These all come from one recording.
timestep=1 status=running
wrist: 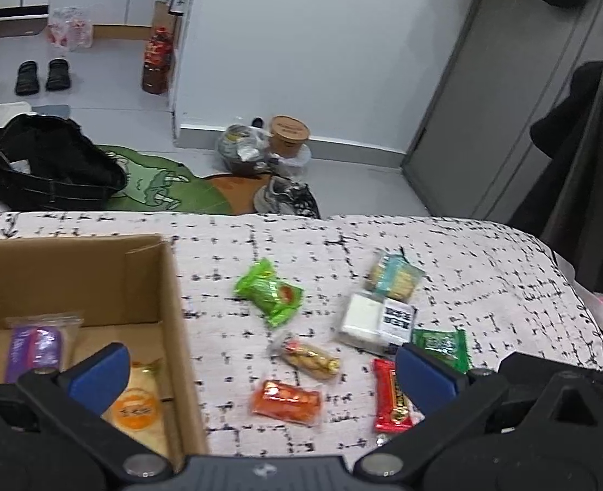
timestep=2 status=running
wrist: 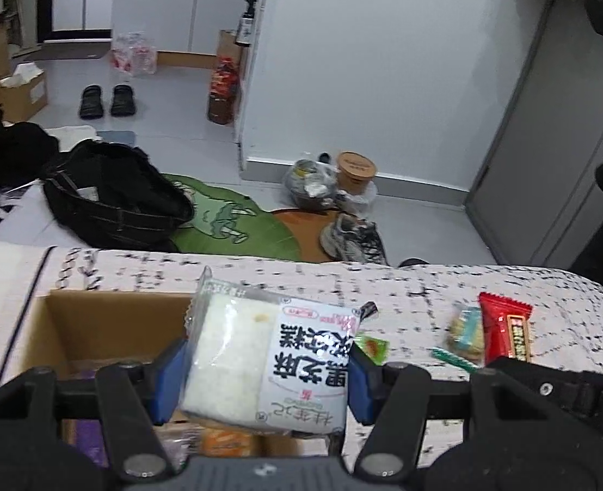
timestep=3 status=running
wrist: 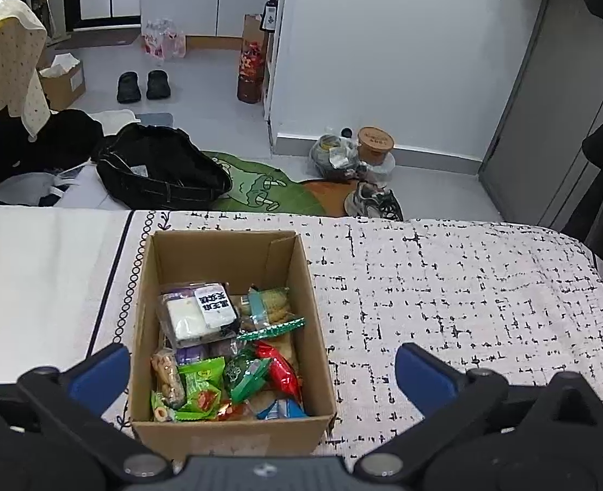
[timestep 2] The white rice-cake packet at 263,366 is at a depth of 12.5 cm.
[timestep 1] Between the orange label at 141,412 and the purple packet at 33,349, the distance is 8.8 cm.
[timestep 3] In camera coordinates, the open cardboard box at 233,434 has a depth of 27.2 cm.
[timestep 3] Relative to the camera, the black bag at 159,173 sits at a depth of 103.4 cm.
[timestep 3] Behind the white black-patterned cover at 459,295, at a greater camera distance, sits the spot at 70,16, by 183.1 cm.
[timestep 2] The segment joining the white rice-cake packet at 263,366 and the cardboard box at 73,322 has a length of 18.1 cm.
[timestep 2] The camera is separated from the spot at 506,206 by 136.1 cm.
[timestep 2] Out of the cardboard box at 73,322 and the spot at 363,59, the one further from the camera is the spot at 363,59.
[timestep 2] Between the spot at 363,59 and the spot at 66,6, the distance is 235.6 cm.
